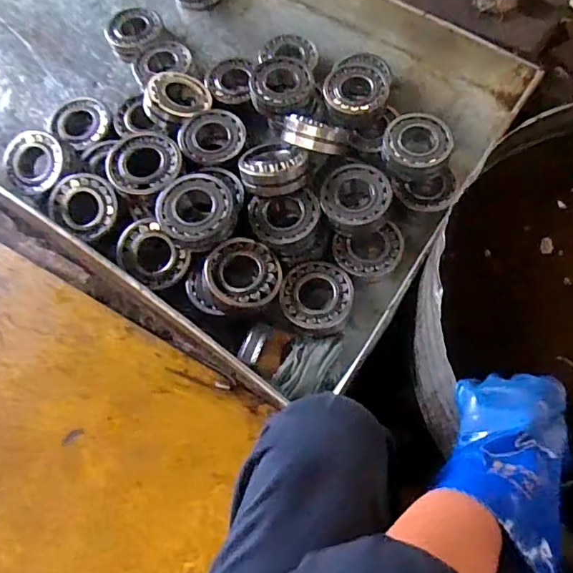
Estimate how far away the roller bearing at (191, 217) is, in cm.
78.9
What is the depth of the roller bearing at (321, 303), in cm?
79.2
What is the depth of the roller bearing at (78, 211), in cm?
83.5
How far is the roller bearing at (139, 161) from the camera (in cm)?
80.6
